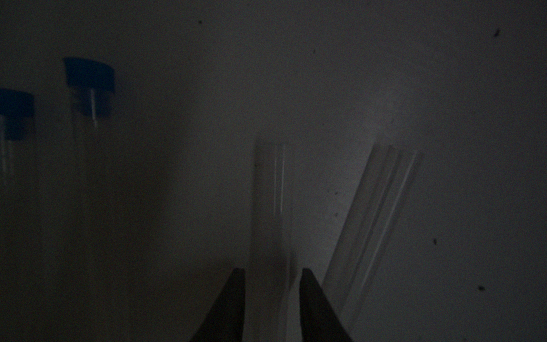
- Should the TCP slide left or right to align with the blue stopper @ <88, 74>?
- Left
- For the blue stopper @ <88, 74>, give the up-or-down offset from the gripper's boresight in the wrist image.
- Up 85 millimetres
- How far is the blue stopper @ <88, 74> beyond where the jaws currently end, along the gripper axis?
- 27 millimetres
